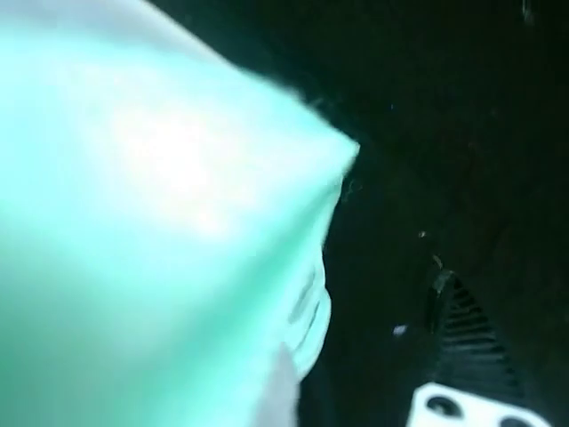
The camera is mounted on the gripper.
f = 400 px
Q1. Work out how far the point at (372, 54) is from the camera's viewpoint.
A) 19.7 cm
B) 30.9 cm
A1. A

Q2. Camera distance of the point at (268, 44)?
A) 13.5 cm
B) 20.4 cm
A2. B

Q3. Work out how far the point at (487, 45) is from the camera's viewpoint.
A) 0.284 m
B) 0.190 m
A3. B

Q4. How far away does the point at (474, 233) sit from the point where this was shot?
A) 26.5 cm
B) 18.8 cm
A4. B

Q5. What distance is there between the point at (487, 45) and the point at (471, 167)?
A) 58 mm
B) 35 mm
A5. A

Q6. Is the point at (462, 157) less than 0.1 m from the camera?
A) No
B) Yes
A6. A

